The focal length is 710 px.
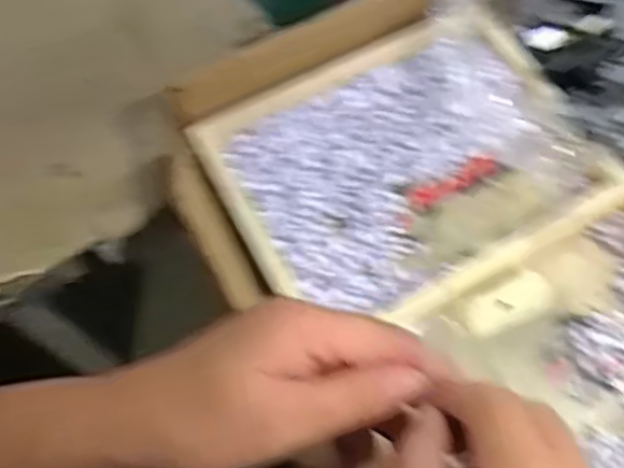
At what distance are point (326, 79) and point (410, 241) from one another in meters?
0.12

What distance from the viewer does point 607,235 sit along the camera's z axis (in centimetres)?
36.5

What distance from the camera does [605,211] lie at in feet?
1.18

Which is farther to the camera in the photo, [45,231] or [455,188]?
[45,231]

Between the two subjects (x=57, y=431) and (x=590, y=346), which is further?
(x=590, y=346)

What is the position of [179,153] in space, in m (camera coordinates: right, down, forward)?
(-0.078, -0.050, 0.466)

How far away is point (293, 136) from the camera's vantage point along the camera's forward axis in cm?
42.6

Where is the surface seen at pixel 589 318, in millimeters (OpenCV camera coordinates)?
(143, 44, 350)

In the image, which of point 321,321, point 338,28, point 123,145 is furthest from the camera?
point 123,145

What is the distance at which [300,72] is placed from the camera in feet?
1.45

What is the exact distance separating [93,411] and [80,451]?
14 millimetres

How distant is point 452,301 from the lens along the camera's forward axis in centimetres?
36.5

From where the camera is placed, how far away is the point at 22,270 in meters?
0.44

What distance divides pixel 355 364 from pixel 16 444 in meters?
0.12

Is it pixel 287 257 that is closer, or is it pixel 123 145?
pixel 287 257

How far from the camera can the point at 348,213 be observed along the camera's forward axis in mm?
404

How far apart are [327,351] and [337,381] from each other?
12 mm

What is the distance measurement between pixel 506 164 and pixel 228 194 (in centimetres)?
15.9

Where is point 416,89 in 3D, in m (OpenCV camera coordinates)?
(0.065, -0.089, 0.432)

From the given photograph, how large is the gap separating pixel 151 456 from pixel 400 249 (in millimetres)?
174

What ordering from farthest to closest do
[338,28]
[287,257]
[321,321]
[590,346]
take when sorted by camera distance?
[338,28] → [287,257] → [590,346] → [321,321]

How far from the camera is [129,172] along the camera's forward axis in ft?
1.52

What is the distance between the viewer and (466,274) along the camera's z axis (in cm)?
36.6
